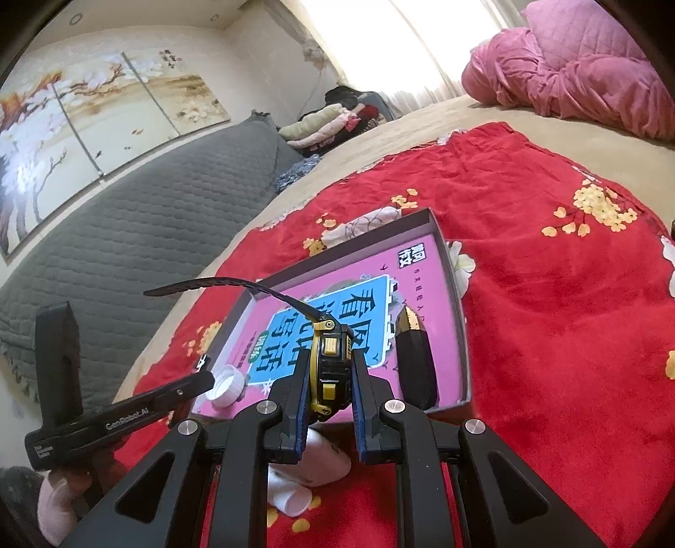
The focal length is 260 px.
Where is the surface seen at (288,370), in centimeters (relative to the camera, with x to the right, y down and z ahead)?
(-4.3, 7.9, 24.2)

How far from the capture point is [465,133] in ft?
1.459

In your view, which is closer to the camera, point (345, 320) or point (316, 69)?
point (345, 320)

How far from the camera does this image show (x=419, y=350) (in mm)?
156

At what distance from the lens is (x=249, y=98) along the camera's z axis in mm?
1861

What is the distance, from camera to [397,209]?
1.248 ft

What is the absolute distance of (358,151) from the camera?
1.059 metres

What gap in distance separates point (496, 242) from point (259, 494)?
24.8 cm

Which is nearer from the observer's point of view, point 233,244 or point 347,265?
point 347,265

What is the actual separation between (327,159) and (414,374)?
143.9cm

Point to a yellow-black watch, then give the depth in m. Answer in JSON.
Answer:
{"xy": [331, 358], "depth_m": 0.102}

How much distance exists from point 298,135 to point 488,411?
6.714 feet

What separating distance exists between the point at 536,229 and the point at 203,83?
2327mm

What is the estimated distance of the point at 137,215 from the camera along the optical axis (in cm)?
75.8

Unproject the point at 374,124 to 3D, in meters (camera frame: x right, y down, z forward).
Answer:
(0.313, -1.241, 1.672)

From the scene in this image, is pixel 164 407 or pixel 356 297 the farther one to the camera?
pixel 356 297

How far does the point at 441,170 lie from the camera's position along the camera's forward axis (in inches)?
16.27

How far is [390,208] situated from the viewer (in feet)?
1.242
